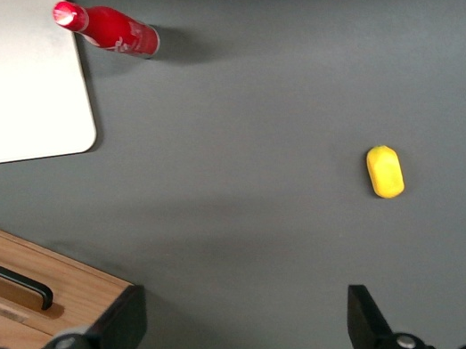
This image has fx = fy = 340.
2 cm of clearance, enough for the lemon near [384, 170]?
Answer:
no
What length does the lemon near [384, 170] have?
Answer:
approx. 8.3 cm
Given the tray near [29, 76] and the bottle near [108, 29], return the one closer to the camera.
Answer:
the bottle
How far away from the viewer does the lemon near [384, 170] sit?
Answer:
approx. 50.4 cm
